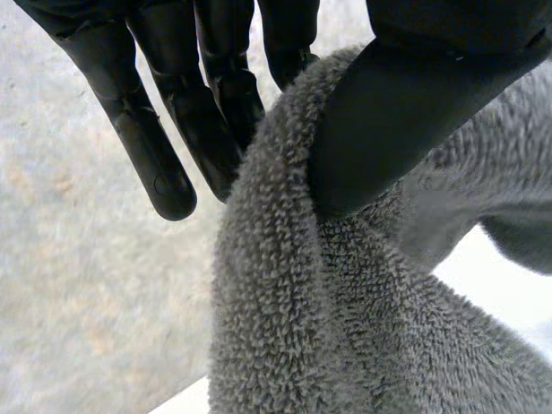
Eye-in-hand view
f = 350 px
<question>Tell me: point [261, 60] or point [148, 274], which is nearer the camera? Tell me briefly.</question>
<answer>Point [148, 274] sits closer.</answer>
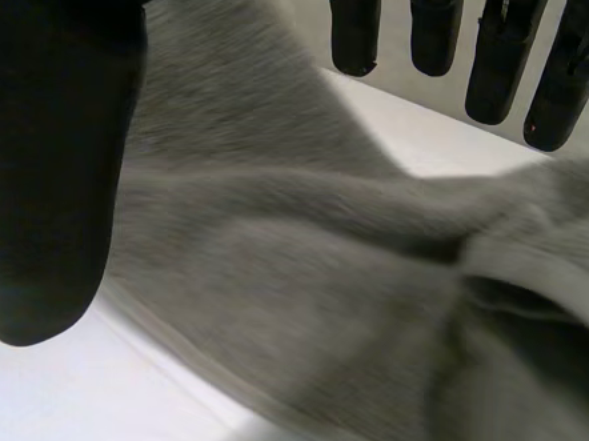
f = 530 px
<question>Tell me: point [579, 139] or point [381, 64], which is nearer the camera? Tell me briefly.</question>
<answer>Point [579, 139] sits closer.</answer>
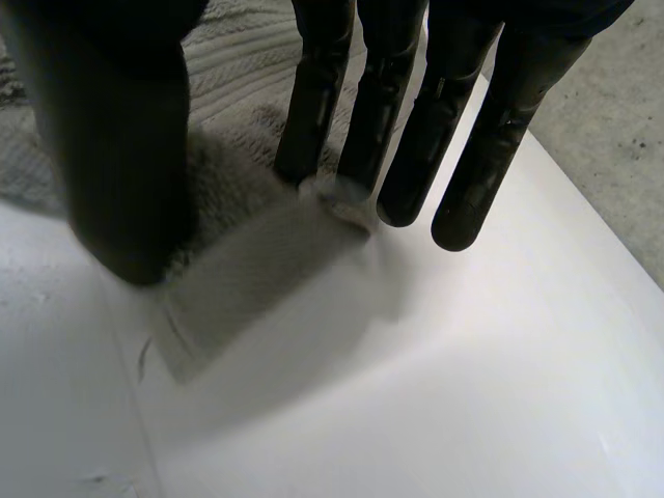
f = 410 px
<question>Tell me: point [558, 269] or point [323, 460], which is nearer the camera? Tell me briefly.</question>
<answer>Point [323, 460] sits closer.</answer>
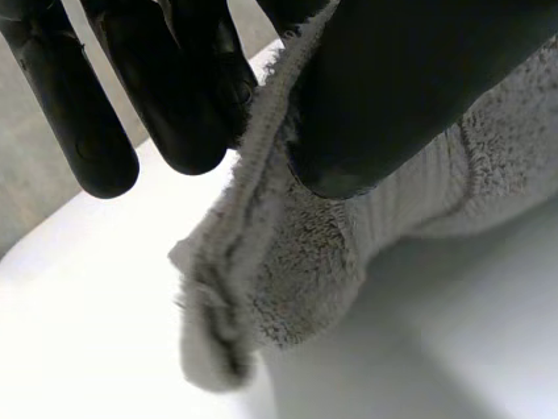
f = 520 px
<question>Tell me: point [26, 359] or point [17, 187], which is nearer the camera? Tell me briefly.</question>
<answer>Point [26, 359] sits closer.</answer>
